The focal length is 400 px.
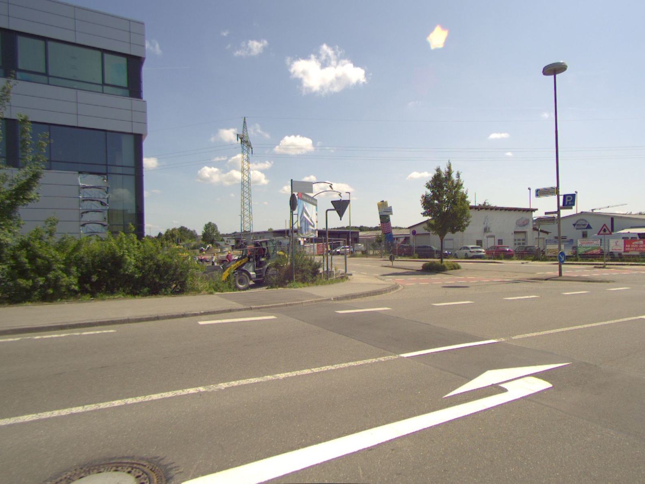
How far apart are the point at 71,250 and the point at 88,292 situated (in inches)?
40.5

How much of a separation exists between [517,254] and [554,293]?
2619cm

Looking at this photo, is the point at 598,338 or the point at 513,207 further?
the point at 513,207

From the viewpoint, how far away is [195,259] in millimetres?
10692

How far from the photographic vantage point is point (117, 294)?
9558 mm

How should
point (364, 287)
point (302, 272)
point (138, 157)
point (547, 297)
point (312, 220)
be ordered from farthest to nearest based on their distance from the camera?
point (138, 157), point (312, 220), point (302, 272), point (364, 287), point (547, 297)

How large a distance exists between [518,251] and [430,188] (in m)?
15.4

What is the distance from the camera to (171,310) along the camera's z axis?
25.3ft

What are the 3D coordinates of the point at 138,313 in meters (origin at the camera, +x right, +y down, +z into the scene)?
(-3.45, 1.27, 7.46)

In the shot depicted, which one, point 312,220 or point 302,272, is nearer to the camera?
point 302,272

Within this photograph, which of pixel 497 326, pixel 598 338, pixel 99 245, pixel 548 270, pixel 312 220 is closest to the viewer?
pixel 598 338

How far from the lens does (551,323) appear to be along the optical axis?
7479mm

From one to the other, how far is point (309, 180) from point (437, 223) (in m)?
14.9

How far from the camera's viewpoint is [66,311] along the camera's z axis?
24.3 ft

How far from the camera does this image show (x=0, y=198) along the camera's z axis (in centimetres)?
889

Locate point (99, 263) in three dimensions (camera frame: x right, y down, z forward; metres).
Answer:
(-5.46, 0.52, 9.79)

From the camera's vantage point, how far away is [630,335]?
6484 millimetres

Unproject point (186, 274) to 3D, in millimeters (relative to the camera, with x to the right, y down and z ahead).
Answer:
(-3630, 838, 10603)

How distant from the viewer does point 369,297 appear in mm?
10972

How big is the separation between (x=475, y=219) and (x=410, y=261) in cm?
1805

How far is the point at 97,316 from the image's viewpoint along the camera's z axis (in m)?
7.00

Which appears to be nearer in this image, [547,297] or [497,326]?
[497,326]

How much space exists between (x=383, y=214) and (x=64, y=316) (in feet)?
169
